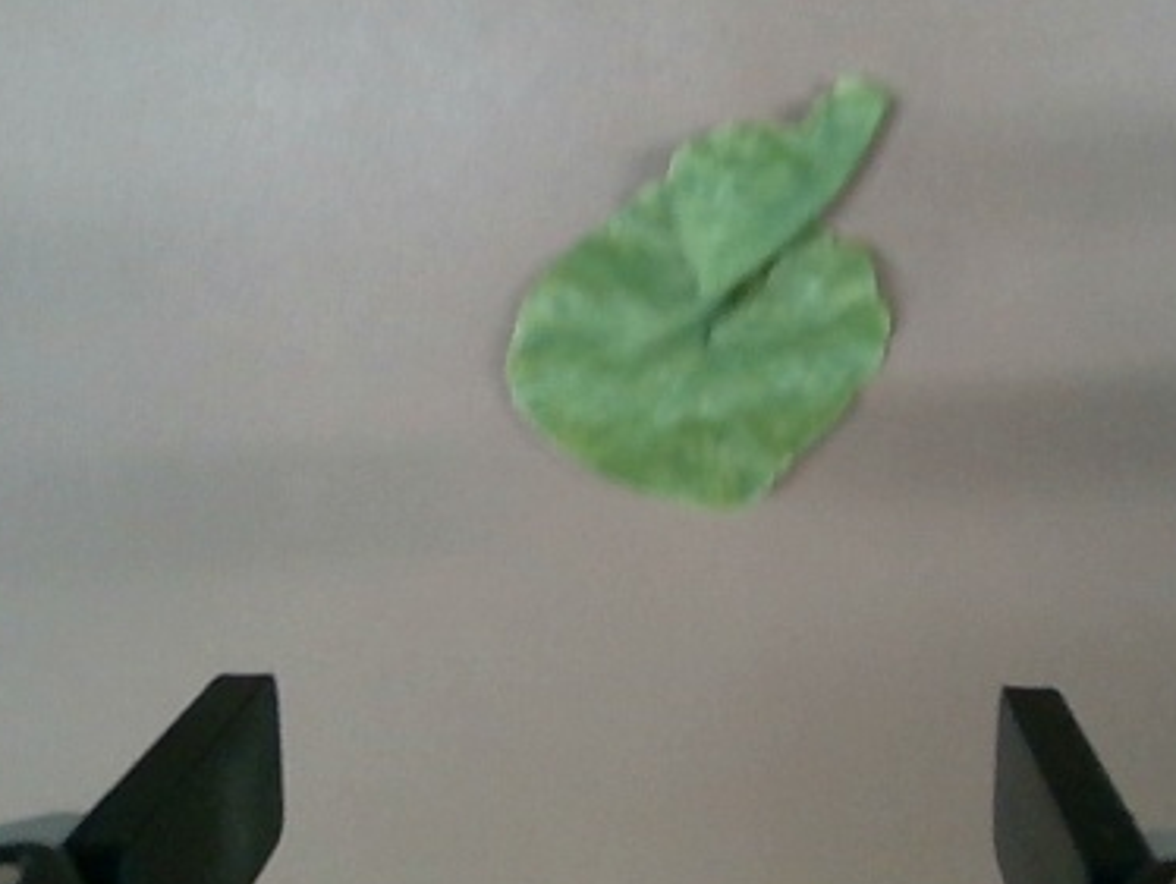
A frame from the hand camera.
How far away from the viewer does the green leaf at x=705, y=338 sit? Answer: It's roughly 375 mm from the lens.
